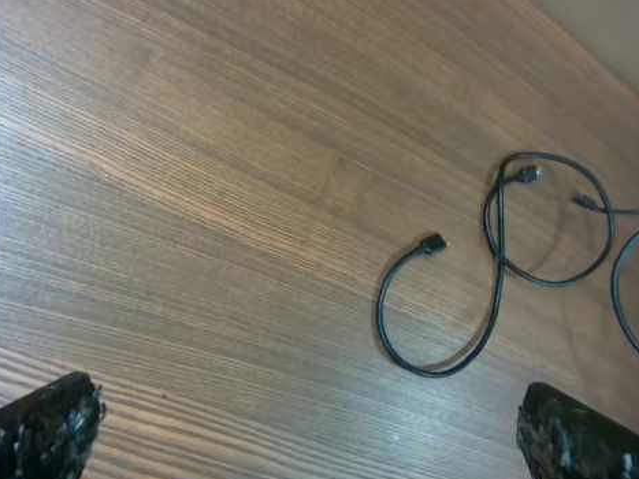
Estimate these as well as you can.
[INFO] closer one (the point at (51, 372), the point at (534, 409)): point at (534, 409)
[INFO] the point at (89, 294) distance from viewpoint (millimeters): 289
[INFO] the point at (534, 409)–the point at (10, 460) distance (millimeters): 96
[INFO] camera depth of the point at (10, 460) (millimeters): 68
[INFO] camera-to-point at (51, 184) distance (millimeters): 285
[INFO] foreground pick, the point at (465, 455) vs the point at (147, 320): point at (147, 320)
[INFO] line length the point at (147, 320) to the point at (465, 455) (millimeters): 309
